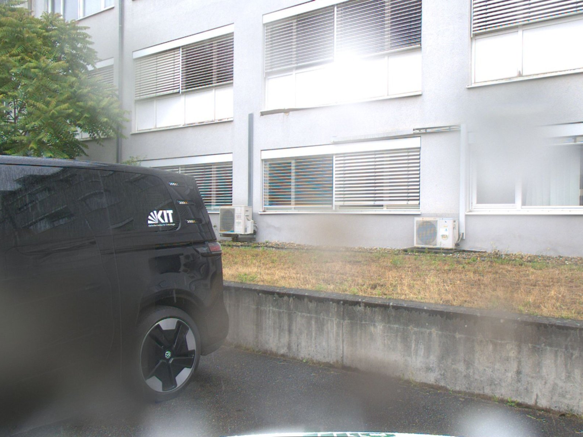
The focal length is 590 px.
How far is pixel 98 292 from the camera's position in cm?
431

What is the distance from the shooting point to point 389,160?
12.0 m

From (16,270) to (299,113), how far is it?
989cm

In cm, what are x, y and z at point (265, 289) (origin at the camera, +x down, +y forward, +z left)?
(73, 638, 28)

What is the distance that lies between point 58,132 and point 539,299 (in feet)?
37.3

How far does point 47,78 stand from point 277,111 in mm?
5628

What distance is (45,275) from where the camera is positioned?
406 centimetres

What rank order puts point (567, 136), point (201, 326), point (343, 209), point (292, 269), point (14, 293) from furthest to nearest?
point (343, 209) → point (567, 136) → point (292, 269) → point (201, 326) → point (14, 293)

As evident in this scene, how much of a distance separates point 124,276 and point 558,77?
806cm

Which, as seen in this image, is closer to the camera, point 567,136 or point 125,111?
point 567,136

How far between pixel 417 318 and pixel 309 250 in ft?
21.8

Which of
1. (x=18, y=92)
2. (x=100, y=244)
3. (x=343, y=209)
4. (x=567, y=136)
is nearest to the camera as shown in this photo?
(x=100, y=244)

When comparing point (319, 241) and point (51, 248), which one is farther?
point (319, 241)

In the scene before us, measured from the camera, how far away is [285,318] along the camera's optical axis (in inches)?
245

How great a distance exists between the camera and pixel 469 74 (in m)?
10.6

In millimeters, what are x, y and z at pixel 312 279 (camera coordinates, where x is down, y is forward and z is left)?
(700, 7077, -249)

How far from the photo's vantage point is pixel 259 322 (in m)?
6.44

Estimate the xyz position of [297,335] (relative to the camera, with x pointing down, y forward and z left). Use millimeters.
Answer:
(1164, 6124, -63)

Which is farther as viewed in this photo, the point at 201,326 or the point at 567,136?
the point at 567,136

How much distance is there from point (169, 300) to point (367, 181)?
24.8 ft

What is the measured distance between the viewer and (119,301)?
177 inches

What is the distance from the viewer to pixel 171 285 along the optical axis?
4891mm

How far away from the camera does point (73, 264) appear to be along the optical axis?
425 cm
